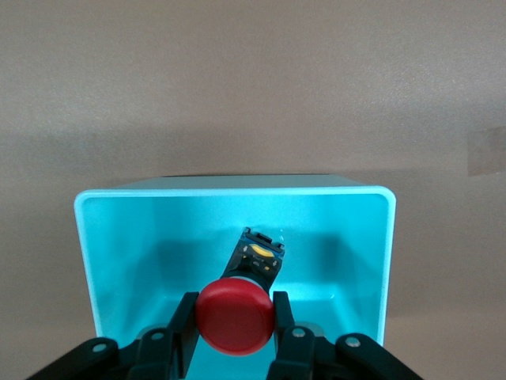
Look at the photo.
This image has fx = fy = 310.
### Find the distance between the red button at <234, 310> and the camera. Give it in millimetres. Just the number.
139

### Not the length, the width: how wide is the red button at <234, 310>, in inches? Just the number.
1.4

